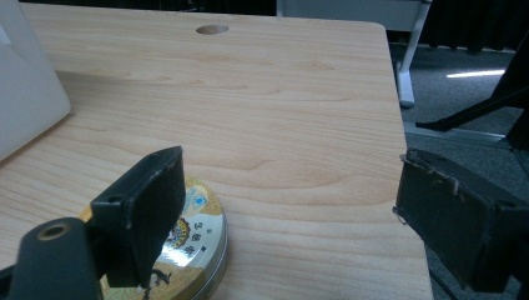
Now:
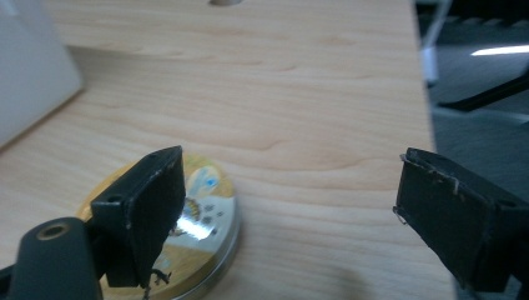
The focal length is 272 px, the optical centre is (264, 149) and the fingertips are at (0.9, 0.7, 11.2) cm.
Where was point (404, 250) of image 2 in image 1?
[386, 262]
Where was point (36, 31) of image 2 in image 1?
[28, 58]
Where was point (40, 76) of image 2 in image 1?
[30, 101]
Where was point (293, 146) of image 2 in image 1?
[279, 166]
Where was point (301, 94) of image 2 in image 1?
[285, 116]
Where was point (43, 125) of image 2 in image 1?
[29, 149]
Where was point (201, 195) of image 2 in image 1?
[190, 213]
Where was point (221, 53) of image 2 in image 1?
[208, 78]
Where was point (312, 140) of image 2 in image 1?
[296, 159]
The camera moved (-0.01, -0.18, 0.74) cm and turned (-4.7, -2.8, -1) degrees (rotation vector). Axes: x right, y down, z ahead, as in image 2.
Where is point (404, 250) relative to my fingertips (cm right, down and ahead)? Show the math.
In image 1: (386, 262)
Lens distortion: small
Corrected for the turn = (386, 262) rotated by (4.7, 2.8, 1) degrees = (396, 241)
Disparity in y = 241 - 250 = -9 px, too small to triangulate
Depth by eye ≈ 12.4 cm
Right of the camera = (x - centre x) * depth / focal length = (404 - 264) * 12.4 / 272 = 6.4 cm
Down from the camera = (y - centre y) * depth / focal length = (250 - 149) * 12.4 / 272 = 4.6 cm
From the fingertips = (right, down, depth) - fingertips = (6.4, 4.6, 12.4) - (0.9, 0.7, 11.2) = (5.5, 3.9, 1.2) cm
Between the fingers? no
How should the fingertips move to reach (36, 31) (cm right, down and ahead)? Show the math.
In image 1: (28, 58)
Lens distortion: small
Corrected for the turn = (28, 58) rotated by (4.7, 2.8, 1) degrees = (45, 33)
Disparity in x = 45 - 36 = 9 px, too small to triangulate
Depth by eye ≈ 18.2 cm
Right of the camera = (x - centre x) * depth / focal length = (36 - 264) * 18.2 / 272 = -15.3 cm
Down from the camera = (y - centre y) * depth / focal length = (31 - 149) * 18.2 / 272 = -7.9 cm
From the fingertips = (right, down, depth) - fingertips = (-15.3, -7.9, 18.2) - (0.9, 0.7, 11.2) = (-16.2, -8.6, 7.0) cm
Between the fingers? no
